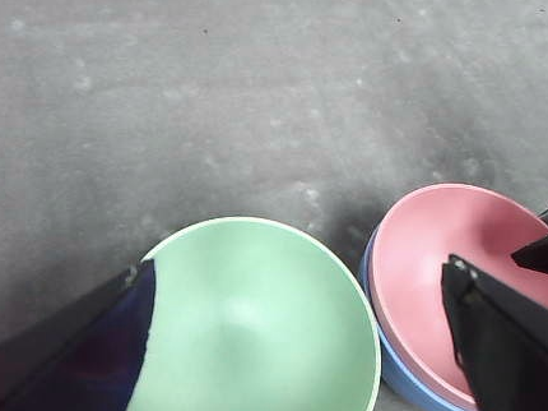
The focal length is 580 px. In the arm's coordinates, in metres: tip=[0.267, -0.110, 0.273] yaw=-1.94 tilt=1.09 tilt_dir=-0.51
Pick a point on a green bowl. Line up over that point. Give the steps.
Green bowl: pixel (254, 342)
Going straight down, the gripper lands: below the image
Error right in the image ≈ 0.034 m
Error up in the image ≈ 0.088 m
Image right, in the arm's axes = (cos(yaw), sin(yaw)) = (cos(-1.94), sin(-1.94)) = (-0.361, -0.933)
Image up, in the arm's axes = (-sin(yaw), cos(yaw)) = (0.933, -0.361)
Move = error right * image right + error up * image up = 0.034 * (-0.361, -0.933) + 0.088 * (0.933, -0.361) = (0.070, -0.063) m
New position = tip + move = (0.267, -0.110) + (0.070, -0.063) = (0.337, -0.173) m
Distance to move = sqrt(0.070^2 + (-0.063)^2) = 0.094 m
Lined up to begin with (within 0.02 m)? 0.094 >= 0.02, so no
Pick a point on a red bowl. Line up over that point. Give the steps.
Red bowl: pixel (425, 248)
Going straight down, the gripper lands: below the image
Error right in the image ≈ 0.153 m
Error up in the image ≈ 0.163 m
Image right, in the arm's axes = (cos(yaw), sin(yaw)) = (cos(-1.94), sin(-1.94)) = (-0.361, -0.933)
Image up, in the arm's axes = (-sin(yaw), cos(yaw)) = (0.933, -0.361)
Move = error right * image right + error up * image up = 0.153 * (-0.361, -0.933) + 0.163 * (0.933, -0.361) = (0.097, -0.202) m
New position = tip + move = (0.267, -0.110) + (0.097, -0.202) = (0.364, -0.312) m
Distance to move = sqrt(0.097^2 + (-0.202)^2) = 0.224 m
Lined up to begin with (within 0.02 m)? 0.224 >= 0.02, so no
